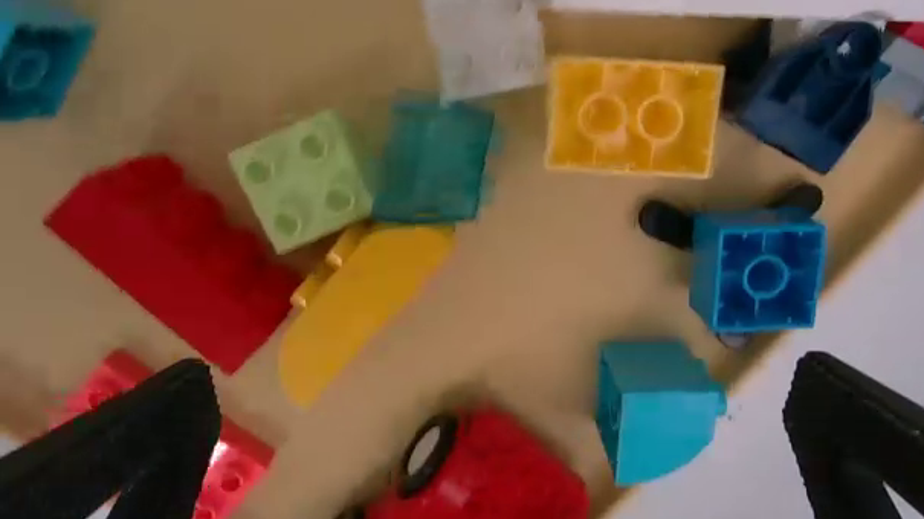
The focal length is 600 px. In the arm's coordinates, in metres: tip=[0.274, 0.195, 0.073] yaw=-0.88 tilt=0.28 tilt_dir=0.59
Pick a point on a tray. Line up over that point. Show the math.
Tray: pixel (535, 277)
Where the gripper would land: (494, 222)
Gap right in the image ≈ 0.014 m
Gap up in the image ≈ -0.019 m
Image right, in the arm's axes = (cos(yaw), sin(yaw)) = (cos(-0.88), sin(-0.88)) = (0.637, -0.771)
Image up, in the arm's axes = (-sin(yaw), cos(yaw)) = (0.771, 0.637)
Move = gap right * image right + gap up * image up = 0.014 * (0.637, -0.771) + (-0.019) * (0.771, 0.637) = (-0.006, -0.023) m
New position = tip + move = (0.274, 0.195) + (-0.006, -0.023) = (0.268, 0.172) m
Distance to move = sqrt((-0.006)^2 + (-0.023)^2) = 0.024 m
Lined up before moving (within 0.02 m)? 0.024 >= 0.02, so no
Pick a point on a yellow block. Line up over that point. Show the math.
Yellow block: pixel (634, 118)
Where the gripper would land: (494, 222)
Gap right in the image ≈ 0.039 m
Gap up in the image ≈ 0.036 m
Image right, in the arm's axes = (cos(yaw), sin(yaw)) = (cos(-0.88), sin(-0.88)) = (0.637, -0.771)
Image up, in the arm's axes = (-sin(yaw), cos(yaw)) = (0.771, 0.637)
Move = gap right * image right + gap up * image up = 0.039 * (0.637, -0.771) + 0.036 * (0.771, 0.637) = (0.053, -0.007) m
New position = tip + move = (0.274, 0.195) + (0.053, -0.007) = (0.327, 0.188) m
Distance to move = sqrt(0.053^2 + (-0.007)^2) = 0.053 m
Lined up before moving (within 0.02 m)? 0.053 >= 0.02, so no
